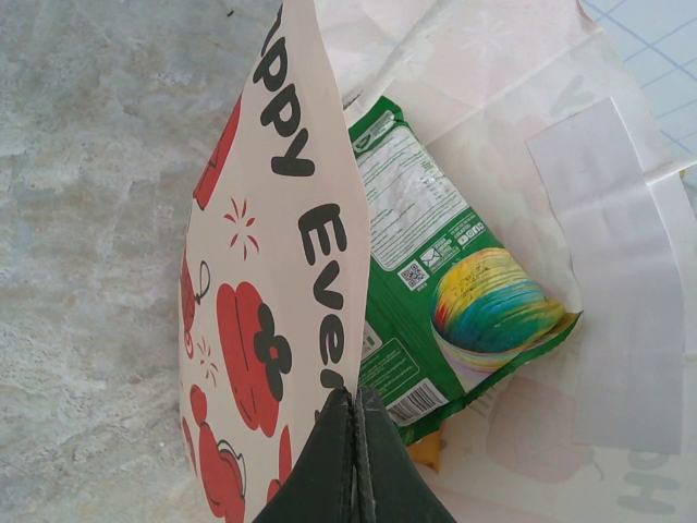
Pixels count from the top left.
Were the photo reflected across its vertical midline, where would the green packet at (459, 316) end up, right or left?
left
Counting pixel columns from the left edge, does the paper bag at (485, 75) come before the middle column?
no
